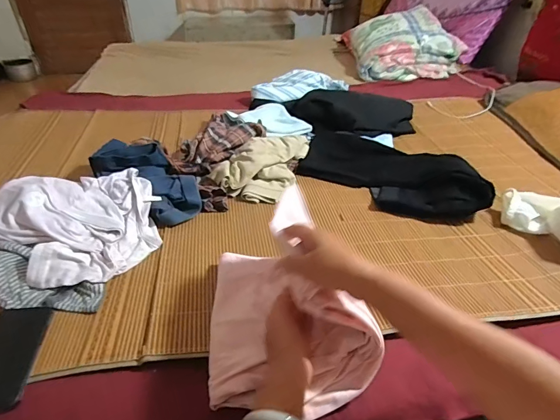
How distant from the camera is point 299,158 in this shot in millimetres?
993

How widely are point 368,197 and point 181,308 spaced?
0.521m

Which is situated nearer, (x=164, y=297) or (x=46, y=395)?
(x=46, y=395)

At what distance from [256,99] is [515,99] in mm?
903

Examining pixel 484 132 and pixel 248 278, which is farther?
pixel 484 132

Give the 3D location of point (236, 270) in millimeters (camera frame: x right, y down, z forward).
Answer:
(-78, 106, 625)

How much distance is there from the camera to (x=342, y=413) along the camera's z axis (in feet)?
1.544

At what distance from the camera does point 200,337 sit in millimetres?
534

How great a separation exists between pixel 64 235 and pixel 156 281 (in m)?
0.203

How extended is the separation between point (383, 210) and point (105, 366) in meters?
0.648

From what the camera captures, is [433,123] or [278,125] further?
[433,123]

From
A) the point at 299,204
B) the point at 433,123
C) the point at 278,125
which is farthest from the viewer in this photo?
the point at 433,123

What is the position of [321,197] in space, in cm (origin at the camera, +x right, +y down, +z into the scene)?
(9.6, -2.8, 86.3)

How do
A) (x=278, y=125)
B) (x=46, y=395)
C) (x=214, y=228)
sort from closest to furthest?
(x=46, y=395) → (x=214, y=228) → (x=278, y=125)

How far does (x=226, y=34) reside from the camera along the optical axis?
98.16 inches

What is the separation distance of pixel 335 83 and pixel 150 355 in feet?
3.767

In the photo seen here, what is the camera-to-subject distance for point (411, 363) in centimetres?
51.8

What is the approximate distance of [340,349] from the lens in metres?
0.507

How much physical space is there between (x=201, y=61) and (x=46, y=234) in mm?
1453

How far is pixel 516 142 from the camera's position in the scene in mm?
1149

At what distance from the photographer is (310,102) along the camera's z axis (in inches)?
44.87

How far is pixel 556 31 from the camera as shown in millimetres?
1386

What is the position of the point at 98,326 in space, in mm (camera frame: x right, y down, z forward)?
(-278, 178, 535)
